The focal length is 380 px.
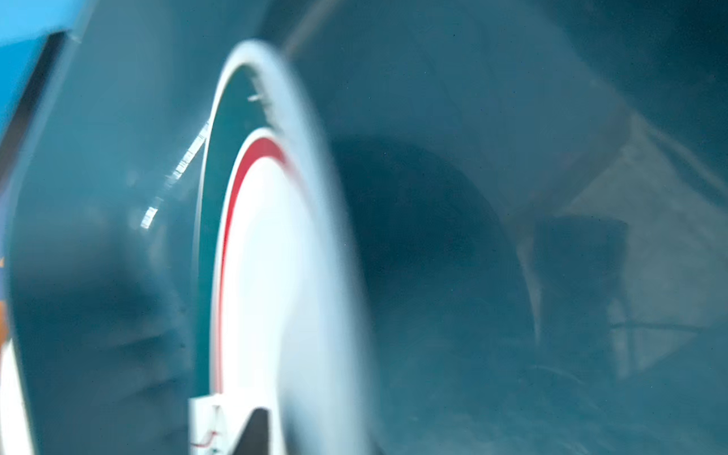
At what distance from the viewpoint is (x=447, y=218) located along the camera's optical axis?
0.127 m

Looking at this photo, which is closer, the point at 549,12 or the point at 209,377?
the point at 549,12

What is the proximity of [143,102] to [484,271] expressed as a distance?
155 millimetres

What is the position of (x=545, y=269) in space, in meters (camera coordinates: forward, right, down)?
(0.117, 0.049, 0.011)

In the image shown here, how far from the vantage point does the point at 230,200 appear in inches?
5.60

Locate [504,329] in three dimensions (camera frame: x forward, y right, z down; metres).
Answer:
(0.121, 0.040, 0.027)

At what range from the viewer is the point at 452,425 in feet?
0.421

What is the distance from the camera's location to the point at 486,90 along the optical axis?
0.399 ft

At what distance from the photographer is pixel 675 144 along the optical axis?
10.4 cm

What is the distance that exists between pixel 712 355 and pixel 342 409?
0.090 metres

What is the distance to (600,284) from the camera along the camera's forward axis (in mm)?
113

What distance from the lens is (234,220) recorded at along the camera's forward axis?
14.2 centimetres

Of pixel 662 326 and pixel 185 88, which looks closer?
pixel 662 326

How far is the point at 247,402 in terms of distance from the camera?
0.432 feet

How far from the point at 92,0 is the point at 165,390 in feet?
0.535

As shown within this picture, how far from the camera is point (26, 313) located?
153 millimetres

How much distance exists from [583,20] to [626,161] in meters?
0.036

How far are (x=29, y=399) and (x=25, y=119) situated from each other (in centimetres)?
11.3

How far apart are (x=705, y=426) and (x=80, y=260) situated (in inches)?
9.32

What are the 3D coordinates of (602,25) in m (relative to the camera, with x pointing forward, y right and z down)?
(0.107, 0.060, -0.049)
